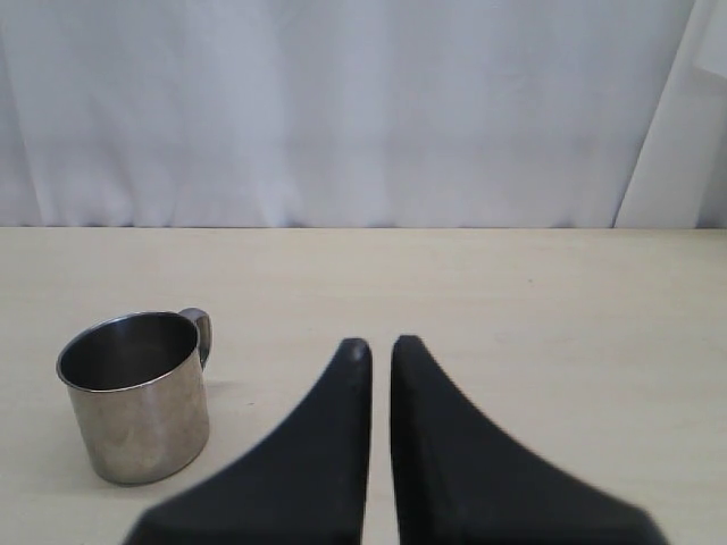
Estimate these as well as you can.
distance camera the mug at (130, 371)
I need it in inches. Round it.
16 in
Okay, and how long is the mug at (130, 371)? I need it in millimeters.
110 mm
